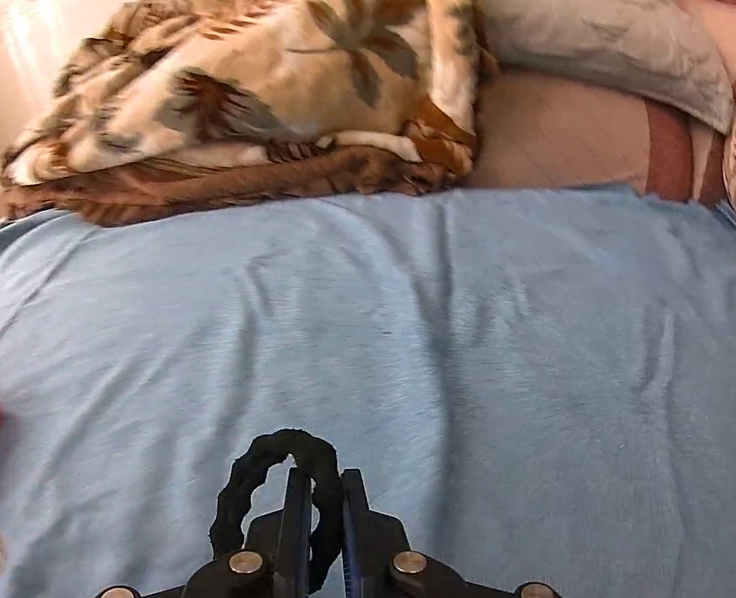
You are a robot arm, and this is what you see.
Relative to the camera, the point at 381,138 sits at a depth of 46 centimeters.
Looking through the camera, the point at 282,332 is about 30 centimeters away.
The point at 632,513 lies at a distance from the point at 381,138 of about 43 centimeters.
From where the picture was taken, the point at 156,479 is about 20 centimeters away.
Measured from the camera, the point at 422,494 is 19 centimeters away.
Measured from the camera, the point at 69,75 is 59 centimeters away.
